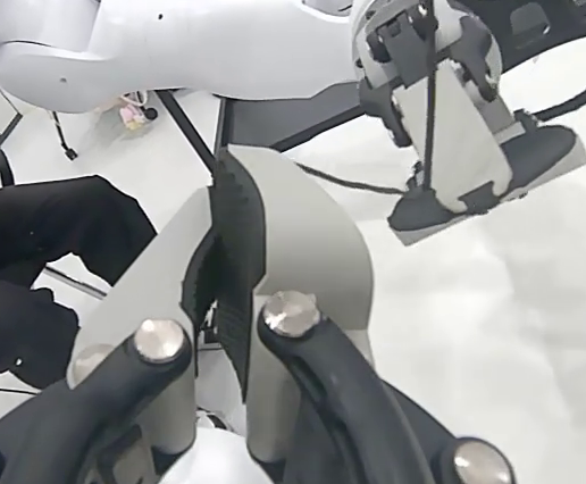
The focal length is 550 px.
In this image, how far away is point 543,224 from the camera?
38.2 centimetres

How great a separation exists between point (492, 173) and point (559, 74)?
0.372 metres

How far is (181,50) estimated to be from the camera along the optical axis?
36.8cm

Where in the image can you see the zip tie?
(434,16)

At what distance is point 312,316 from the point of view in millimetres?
82

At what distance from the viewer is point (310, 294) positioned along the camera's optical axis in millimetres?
87

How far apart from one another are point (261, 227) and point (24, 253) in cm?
88.5

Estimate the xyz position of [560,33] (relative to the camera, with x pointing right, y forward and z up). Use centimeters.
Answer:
(11.9, 24.5, 9.1)

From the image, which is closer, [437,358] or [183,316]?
[183,316]

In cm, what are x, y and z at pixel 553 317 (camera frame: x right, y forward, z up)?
(14.7, 34.0, -4.4)

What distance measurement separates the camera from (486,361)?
0.340m

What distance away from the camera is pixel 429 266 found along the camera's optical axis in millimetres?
400

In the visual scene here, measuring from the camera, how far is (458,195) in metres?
0.153

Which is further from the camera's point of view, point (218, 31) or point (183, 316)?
point (218, 31)

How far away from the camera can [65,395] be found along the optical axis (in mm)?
74

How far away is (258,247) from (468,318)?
297mm
